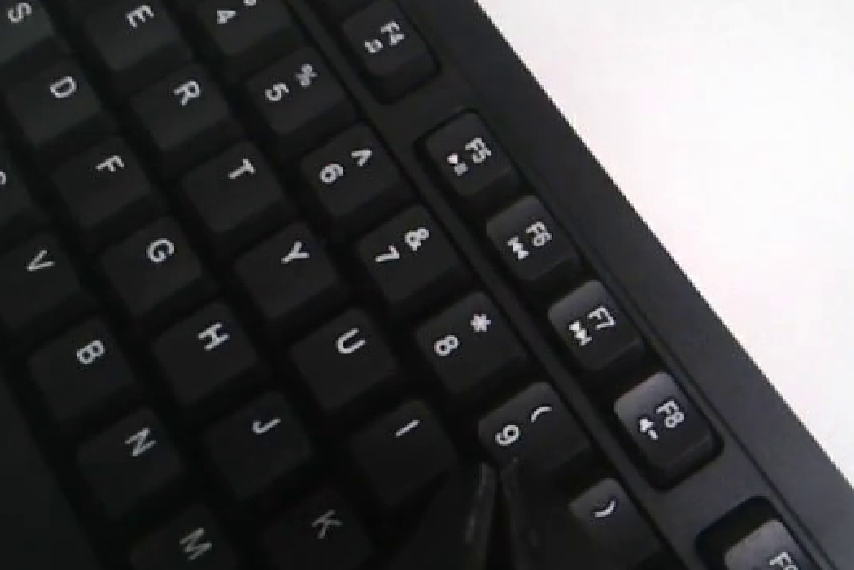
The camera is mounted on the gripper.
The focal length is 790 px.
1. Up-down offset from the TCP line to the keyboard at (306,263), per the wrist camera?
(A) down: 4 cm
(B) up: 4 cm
(B)
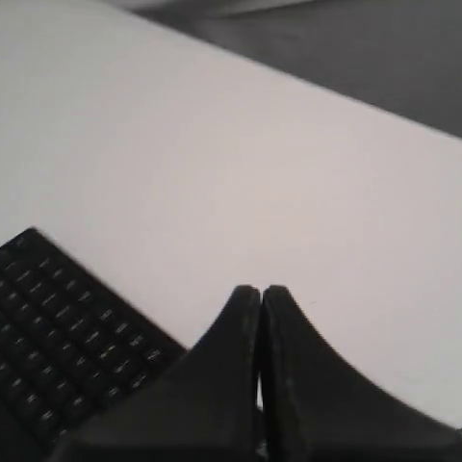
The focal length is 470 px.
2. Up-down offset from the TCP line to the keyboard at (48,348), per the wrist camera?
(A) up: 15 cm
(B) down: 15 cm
(B)
